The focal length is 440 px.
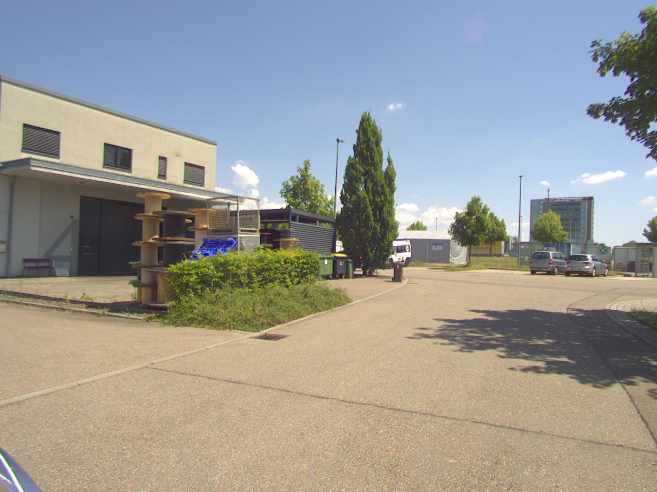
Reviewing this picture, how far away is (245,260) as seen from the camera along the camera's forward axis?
10799mm

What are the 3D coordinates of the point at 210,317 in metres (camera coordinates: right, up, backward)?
(-2.31, -1.36, -8.86)

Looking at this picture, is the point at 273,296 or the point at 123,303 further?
the point at 123,303

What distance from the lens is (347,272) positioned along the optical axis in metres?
24.1

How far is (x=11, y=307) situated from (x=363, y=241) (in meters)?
15.6

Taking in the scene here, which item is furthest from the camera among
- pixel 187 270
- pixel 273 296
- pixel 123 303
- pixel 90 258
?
pixel 90 258

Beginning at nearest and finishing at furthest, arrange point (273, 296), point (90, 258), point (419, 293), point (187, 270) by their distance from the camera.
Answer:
point (187, 270), point (273, 296), point (419, 293), point (90, 258)

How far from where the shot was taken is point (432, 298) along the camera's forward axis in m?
14.4

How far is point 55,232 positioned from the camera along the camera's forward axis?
2332 centimetres

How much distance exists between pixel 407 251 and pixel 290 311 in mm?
32657

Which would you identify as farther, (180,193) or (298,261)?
(180,193)

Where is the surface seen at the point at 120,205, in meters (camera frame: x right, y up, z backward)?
(-11.98, 2.28, -26.38)

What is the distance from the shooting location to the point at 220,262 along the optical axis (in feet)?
33.5

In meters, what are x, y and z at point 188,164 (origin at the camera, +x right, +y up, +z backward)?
(-9.22, 5.22, -29.82)

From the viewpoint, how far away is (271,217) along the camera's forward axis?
2309 centimetres

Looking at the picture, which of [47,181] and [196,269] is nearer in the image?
[196,269]

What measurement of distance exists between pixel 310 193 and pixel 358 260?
7756 millimetres

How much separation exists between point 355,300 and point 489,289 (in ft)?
24.1

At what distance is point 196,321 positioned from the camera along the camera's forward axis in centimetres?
902

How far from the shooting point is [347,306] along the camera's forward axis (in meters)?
12.2

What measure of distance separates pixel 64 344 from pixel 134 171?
70.5ft

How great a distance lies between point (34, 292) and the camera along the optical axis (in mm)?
15507

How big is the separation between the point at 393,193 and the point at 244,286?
16268 millimetres
